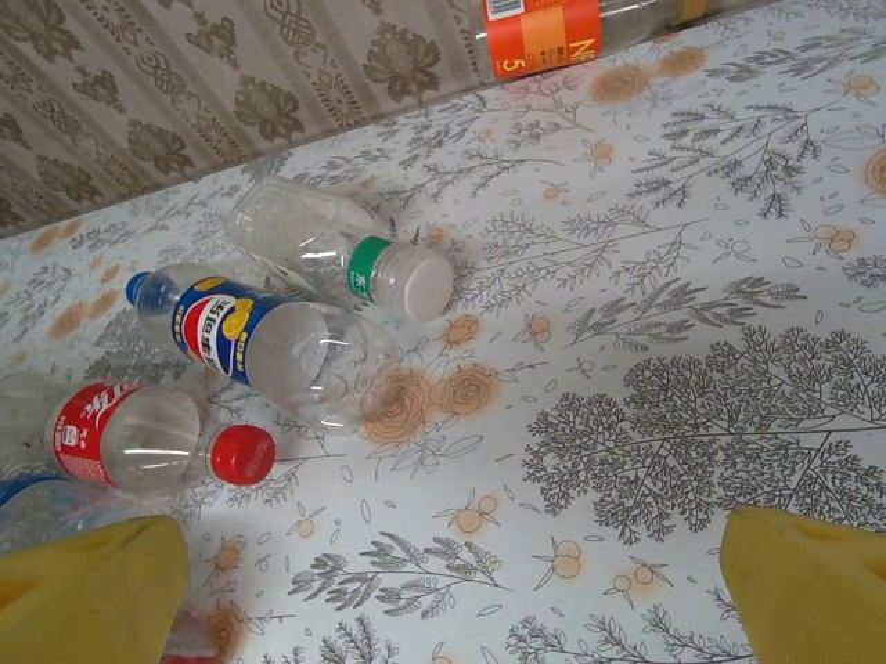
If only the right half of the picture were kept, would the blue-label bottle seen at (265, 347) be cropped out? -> yes
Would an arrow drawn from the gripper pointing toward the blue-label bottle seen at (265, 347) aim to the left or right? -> left
